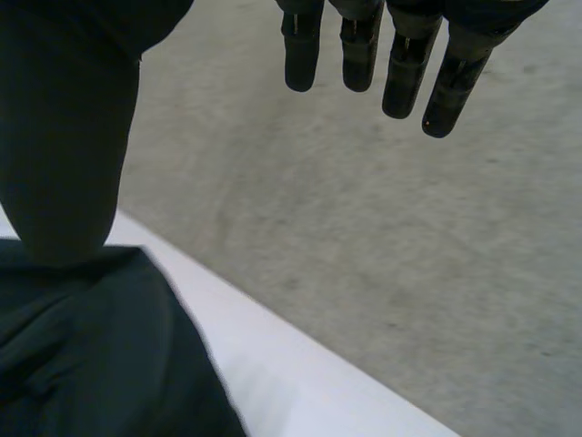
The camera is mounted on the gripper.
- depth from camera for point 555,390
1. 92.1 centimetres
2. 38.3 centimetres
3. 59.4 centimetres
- 3
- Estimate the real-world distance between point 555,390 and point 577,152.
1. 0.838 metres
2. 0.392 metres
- 2
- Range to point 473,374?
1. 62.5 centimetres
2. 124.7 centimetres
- 1
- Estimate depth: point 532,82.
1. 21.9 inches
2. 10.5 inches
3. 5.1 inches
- 1
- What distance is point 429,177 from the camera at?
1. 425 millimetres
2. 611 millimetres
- 2
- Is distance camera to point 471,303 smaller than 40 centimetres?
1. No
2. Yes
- 1
